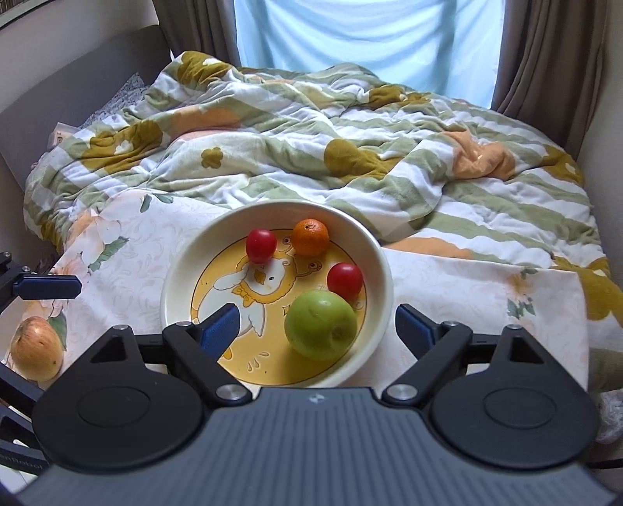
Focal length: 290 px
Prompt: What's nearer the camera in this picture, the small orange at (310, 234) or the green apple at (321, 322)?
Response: green apple

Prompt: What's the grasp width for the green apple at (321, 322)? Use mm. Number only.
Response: 50

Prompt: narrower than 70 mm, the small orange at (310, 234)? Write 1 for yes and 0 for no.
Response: 1

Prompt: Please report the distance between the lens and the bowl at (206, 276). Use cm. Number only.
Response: 26.6

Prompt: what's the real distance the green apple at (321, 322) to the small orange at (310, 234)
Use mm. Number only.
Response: 96

